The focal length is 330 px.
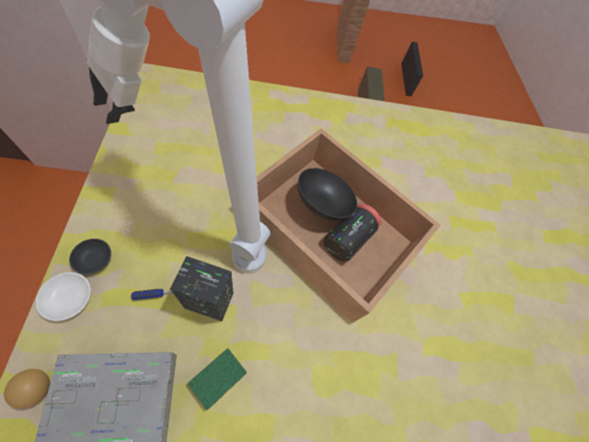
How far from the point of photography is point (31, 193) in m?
1.772

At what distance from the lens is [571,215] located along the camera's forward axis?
1.034 m

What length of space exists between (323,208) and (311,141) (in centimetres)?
18.2

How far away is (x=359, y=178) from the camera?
0.887 meters

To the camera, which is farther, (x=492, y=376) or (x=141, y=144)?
(x=141, y=144)

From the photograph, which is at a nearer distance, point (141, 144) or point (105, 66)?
point (105, 66)

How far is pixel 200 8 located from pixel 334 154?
65.6 centimetres

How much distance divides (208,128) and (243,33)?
708 millimetres

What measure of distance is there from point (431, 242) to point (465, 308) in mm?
190

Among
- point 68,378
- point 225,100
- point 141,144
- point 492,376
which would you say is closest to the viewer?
point 225,100

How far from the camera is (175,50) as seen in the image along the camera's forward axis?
2.429m

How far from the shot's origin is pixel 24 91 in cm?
136.6

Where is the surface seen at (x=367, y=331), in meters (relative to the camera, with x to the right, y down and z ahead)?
(0.175, 0.263, 0.780)

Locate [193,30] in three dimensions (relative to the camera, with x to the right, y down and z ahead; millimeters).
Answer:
(-90, -169, 291)

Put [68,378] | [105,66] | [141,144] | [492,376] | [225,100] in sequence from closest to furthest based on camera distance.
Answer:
[225,100] < [105,66] < [68,378] < [492,376] < [141,144]

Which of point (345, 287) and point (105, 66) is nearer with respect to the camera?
point (105, 66)

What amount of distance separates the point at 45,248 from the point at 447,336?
185.0 cm

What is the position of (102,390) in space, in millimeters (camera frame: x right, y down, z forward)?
(-355, 314, 604)

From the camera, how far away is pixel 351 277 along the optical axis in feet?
2.729

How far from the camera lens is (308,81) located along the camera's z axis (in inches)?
97.63

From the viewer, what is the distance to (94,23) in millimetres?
419

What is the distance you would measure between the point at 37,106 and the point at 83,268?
1.130 m

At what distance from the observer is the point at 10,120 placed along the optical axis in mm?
1526
